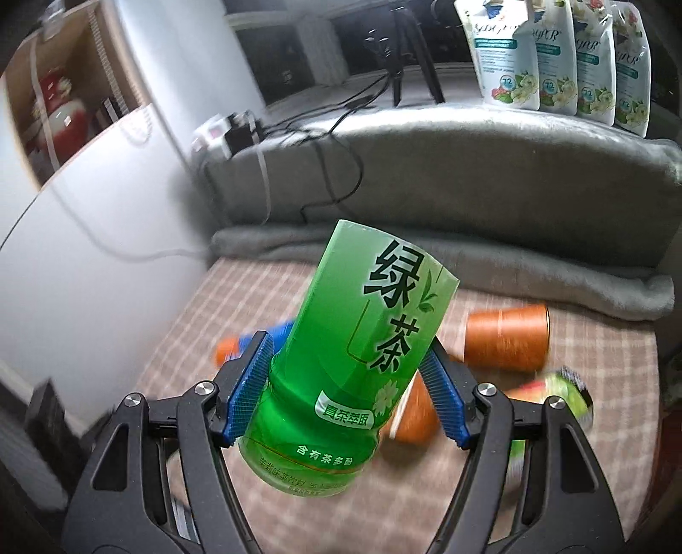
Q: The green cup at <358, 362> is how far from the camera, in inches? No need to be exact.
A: 3 in from the camera.
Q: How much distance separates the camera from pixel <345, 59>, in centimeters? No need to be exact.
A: Estimated at 84 cm.
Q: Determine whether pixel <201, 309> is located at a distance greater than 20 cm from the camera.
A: Yes
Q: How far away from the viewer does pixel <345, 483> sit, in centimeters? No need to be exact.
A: The camera is 9 cm from pixel <345, 483>.
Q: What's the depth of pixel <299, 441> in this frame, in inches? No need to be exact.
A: The camera is 3 in from pixel <299, 441>.
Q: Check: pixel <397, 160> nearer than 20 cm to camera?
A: No
